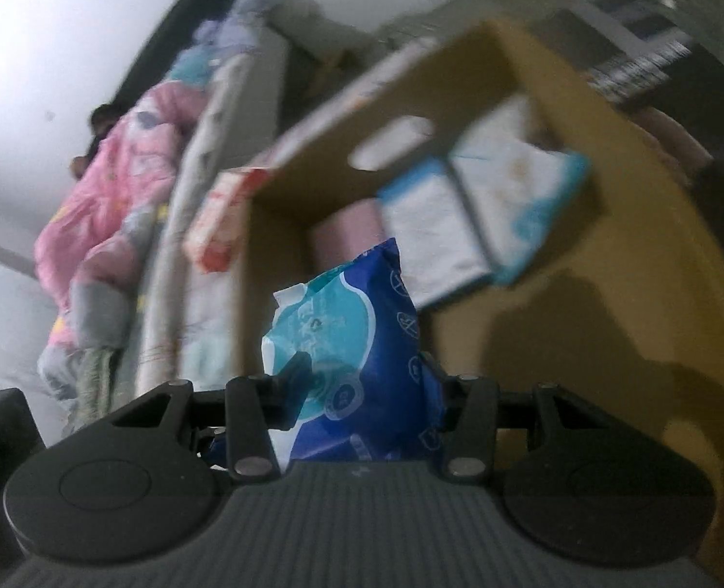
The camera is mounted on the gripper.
Between the surface at (x=112, y=212) and the surface at (x=530, y=119), the lens is nearest to the surface at (x=530, y=119).
Of the surface at (x=339, y=179) and the surface at (x=517, y=288), the one farther from the camera is the surface at (x=339, y=179).
In the real scene, the surface at (x=145, y=278) and the surface at (x=629, y=74) are separated by 97.5 cm, point to point.
The camera sees the surface at (x=145, y=278) at a depth of 75.6 cm.
In camera coordinates, the surface at (x=223, y=114) has a depth of 89.0 cm.
From the lens, the surface at (x=629, y=74) is about 25.9 cm away.
The real-world distance between the surface at (x=223, y=114) and the surface at (x=517, y=288) is approximately 96.2 cm.
The direct distance between the surface at (x=530, y=119) and the surface at (x=112, y=212) works out to 127.3 cm.
